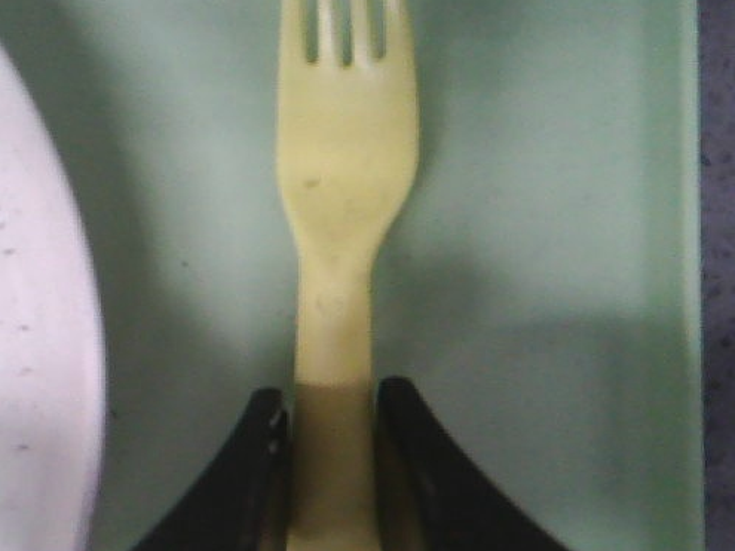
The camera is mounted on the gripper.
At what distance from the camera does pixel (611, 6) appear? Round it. 14 centimetres
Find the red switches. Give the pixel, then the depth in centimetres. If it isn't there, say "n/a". n/a
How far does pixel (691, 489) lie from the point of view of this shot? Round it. 14 centimetres
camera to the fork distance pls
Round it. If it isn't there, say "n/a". 12 centimetres
